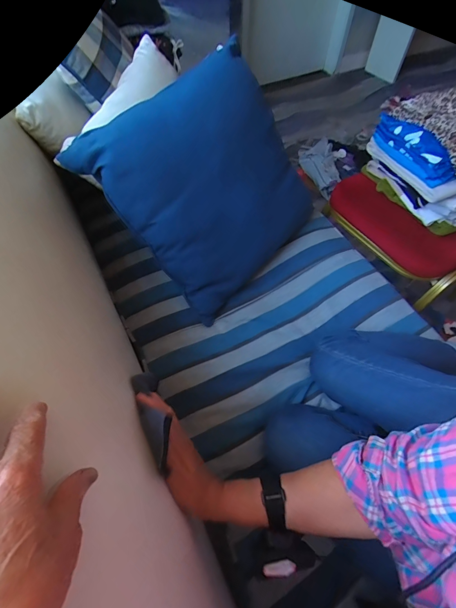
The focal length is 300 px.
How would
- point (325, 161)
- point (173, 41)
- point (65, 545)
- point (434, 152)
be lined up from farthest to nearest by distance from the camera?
point (325, 161)
point (173, 41)
point (434, 152)
point (65, 545)

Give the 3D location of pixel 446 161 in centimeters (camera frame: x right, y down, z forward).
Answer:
(51.1, -33.3, 70.3)

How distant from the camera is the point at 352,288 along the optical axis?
780 mm

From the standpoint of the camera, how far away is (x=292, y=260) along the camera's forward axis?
33.34 inches

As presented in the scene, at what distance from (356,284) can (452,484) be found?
59.8 cm

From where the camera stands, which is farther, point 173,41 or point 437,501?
point 173,41

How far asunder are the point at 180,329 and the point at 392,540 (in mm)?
523

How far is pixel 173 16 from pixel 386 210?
81.33 inches

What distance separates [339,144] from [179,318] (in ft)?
6.31

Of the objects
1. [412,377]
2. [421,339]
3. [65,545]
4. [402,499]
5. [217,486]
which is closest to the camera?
[65,545]

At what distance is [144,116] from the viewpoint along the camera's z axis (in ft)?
2.01

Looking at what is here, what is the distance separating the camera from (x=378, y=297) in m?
0.76

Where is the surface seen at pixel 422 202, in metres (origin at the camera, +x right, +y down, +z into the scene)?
(0.500, -0.261, 0.775)

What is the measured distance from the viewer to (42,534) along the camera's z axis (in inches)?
6.21

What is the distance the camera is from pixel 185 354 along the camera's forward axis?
691 millimetres

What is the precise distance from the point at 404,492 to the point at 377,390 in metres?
0.24

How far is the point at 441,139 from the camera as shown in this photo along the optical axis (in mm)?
732

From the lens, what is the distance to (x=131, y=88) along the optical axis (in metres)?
0.71

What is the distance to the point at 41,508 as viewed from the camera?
0.17 m

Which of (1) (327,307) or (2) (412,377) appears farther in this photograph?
(1) (327,307)

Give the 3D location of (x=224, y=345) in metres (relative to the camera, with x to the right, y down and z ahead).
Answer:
(-0.007, 0.096, 0.700)

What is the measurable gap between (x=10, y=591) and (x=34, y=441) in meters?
0.08
